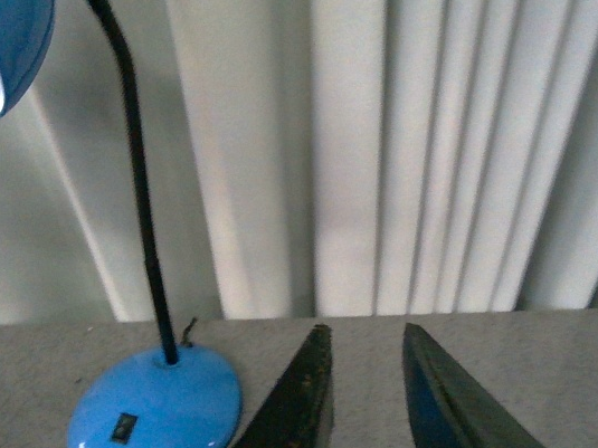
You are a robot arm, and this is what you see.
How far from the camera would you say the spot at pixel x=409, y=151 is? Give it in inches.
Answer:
about 14.0 inches
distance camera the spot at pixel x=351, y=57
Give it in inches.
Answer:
about 12.4 inches
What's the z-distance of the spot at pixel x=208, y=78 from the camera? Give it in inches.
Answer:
about 13.6 inches
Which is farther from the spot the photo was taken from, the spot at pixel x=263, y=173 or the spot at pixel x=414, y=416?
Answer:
the spot at pixel x=263, y=173
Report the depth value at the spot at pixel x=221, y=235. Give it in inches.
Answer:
about 16.7 inches
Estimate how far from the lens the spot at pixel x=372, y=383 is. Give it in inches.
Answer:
about 15.7 inches
